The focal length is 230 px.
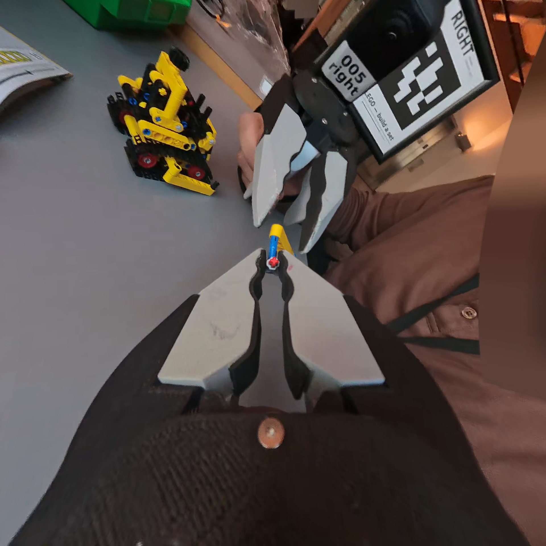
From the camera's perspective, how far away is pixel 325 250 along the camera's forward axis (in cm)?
50.4

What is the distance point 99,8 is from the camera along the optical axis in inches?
9.23

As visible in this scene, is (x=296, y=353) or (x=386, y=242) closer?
(x=296, y=353)

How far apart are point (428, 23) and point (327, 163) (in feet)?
0.312

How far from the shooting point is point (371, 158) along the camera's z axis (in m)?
4.674

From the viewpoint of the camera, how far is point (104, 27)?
0.256 meters

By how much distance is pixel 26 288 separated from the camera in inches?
4.28

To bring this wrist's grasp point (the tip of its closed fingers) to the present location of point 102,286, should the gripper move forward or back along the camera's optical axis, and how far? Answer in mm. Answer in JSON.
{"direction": "back", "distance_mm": 21}

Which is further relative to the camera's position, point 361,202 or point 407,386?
point 361,202

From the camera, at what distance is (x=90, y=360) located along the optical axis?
111 millimetres

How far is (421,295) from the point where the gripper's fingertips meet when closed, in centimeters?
22.1

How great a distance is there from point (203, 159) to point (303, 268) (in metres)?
0.173

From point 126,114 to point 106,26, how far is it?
0.174 metres

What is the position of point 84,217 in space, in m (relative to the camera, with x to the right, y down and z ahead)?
(-0.118, -0.035, 0.143)

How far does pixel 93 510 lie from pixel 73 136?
219mm

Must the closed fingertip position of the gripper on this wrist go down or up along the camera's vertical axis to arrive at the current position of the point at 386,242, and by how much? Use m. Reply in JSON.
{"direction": "up", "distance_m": 0.031}

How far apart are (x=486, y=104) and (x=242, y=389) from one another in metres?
6.434

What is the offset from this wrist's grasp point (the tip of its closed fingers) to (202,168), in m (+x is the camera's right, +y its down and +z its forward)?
(-0.066, -0.082, 0.060)

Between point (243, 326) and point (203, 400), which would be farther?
point (243, 326)

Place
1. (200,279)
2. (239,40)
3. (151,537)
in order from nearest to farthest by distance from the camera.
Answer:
1. (151,537)
2. (200,279)
3. (239,40)

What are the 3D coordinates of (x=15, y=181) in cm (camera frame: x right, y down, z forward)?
(-14.3, -5.1, 12.7)

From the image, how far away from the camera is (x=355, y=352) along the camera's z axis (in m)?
0.072

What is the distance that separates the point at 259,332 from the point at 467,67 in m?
0.837

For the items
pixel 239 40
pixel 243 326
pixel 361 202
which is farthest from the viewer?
pixel 239 40

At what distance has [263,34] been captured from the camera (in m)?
0.683

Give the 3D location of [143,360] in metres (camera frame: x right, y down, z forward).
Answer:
(-0.039, 0.026, 0.069)

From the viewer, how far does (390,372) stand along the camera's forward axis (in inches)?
2.61
